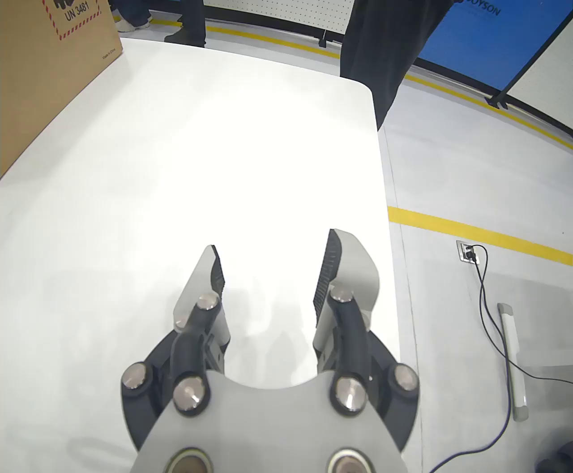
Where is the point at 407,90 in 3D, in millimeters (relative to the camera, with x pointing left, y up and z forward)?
(-1108, 1265, 1757)

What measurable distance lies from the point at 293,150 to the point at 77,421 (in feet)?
1.108

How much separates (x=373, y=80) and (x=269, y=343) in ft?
2.456

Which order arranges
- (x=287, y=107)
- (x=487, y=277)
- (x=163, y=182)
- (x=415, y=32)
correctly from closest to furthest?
(x=163, y=182)
(x=287, y=107)
(x=415, y=32)
(x=487, y=277)

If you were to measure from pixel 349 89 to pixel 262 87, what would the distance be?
168mm

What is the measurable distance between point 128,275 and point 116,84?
0.978ft

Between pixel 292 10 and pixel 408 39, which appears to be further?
pixel 292 10

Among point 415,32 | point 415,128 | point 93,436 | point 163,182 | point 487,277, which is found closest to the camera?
point 93,436

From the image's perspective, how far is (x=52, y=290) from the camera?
0.590 ft

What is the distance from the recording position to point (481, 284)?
1.069 meters

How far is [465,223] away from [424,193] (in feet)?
0.946

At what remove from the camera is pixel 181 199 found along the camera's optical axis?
0.239 metres

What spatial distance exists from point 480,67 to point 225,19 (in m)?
2.304

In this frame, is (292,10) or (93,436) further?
(292,10)

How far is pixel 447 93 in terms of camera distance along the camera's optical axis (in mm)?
1867

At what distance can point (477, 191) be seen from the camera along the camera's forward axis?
1355 mm

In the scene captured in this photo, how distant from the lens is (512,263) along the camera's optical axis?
3.831ft

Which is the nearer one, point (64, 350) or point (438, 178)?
point (64, 350)

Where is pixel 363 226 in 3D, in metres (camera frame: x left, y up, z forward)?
(-0.101, 0.011, 0.259)

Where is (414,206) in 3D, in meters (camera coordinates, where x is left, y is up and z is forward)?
(-0.771, 0.171, 1.202)

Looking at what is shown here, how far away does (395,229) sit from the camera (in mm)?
1123

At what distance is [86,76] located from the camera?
282 millimetres

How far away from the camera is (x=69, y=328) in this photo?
0.557 feet
